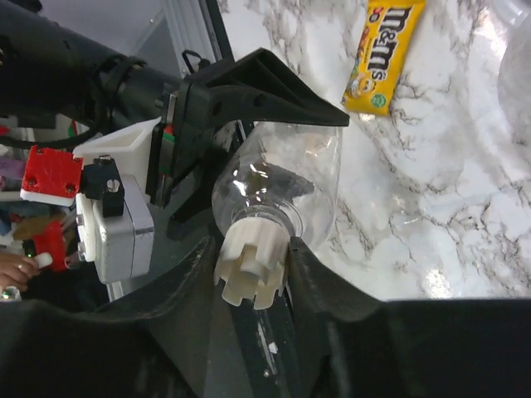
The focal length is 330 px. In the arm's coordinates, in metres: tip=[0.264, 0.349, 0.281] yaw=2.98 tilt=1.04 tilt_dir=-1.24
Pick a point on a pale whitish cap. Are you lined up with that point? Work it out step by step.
Pale whitish cap: pixel (253, 252)
Where the gripper would land if lowered vertically: (254, 243)
Error right in the picture ~ 0.009 m
Error up in the picture ~ -0.003 m
Picture right, in the arm's axes = (cos(yaw), sin(yaw)) = (cos(2.98), sin(2.98)) = (-0.987, 0.161)
Picture up, in the arm's axes = (-sin(yaw), cos(yaw)) = (-0.161, -0.987)
Move = error right * picture right + error up * picture up = 0.009 * (-0.987, 0.161) + (-0.003) * (-0.161, -0.987) = (-0.008, 0.004) m
New position = tip + move = (0.264, 0.349) + (-0.008, 0.004) = (0.256, 0.353) m
Distance to move = sqrt((-0.008)**2 + 0.004**2) = 0.009 m
Lined up (within 0.02 m)? 0.009 < 0.02, so yes
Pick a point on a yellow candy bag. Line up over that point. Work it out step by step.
Yellow candy bag: pixel (392, 21)
Where the gripper would land if lowered vertically: (254, 243)
Error right in the picture ~ -0.015 m (measured in the arm's xy plane; from this camera angle, the point appears right of the landing spot)
Error up in the picture ~ 0.206 m
Picture right, in the arm's axes = (cos(yaw), sin(yaw)) = (cos(2.98), sin(2.98)) = (-0.987, 0.161)
Picture up, in the arm's axes = (-sin(yaw), cos(yaw)) = (-0.161, -0.987)
Move = error right * picture right + error up * picture up = -0.015 * (-0.987, 0.161) + 0.206 * (-0.161, -0.987) = (-0.018, -0.206) m
New position = tip + move = (0.264, 0.349) + (-0.018, -0.206) = (0.246, 0.143) m
Distance to move = sqrt((-0.018)**2 + (-0.206)**2) = 0.207 m
Lined up to begin with (within 0.02 m)? 0.207 >= 0.02, so no
